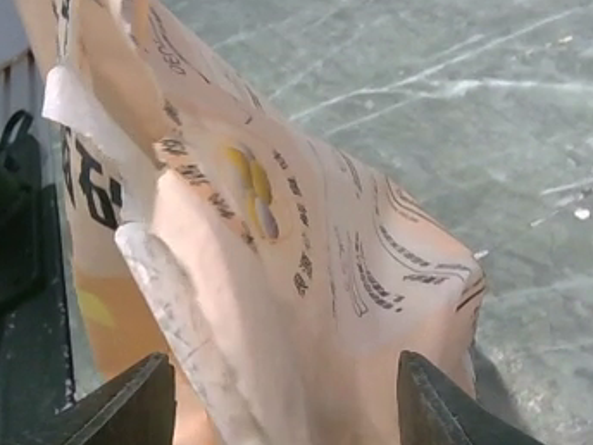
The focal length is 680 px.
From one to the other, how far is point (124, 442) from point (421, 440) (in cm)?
4.9

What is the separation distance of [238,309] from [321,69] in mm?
338

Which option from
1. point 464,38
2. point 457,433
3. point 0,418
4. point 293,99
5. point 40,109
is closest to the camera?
point 457,433

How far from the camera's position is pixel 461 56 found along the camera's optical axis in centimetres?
40.3

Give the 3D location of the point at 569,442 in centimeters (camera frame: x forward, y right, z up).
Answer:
(22.5, 9.4, -7.6)

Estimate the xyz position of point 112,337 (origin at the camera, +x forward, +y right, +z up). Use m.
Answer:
(0.197, -0.054, -0.034)

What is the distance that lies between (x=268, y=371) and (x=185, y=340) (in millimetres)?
19

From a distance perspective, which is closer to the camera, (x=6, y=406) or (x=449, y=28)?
(x=6, y=406)

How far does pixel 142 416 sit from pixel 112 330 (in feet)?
0.281

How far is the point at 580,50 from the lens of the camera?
0.361 meters

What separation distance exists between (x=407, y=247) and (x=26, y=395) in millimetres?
256

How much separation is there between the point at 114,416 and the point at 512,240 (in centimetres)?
23.0

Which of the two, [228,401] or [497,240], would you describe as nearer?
[228,401]

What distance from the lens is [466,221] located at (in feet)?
1.031

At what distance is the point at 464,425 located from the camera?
0.316 ft

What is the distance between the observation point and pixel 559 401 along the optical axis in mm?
237

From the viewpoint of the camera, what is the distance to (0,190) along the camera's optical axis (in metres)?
0.472

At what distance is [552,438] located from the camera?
229 millimetres

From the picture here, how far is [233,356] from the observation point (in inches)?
5.65

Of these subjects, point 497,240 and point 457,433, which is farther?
point 497,240

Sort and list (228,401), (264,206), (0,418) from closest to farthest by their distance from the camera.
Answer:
1. (228,401)
2. (264,206)
3. (0,418)

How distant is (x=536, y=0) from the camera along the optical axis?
0.406m

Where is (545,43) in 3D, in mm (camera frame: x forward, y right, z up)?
(376, 136, 97)
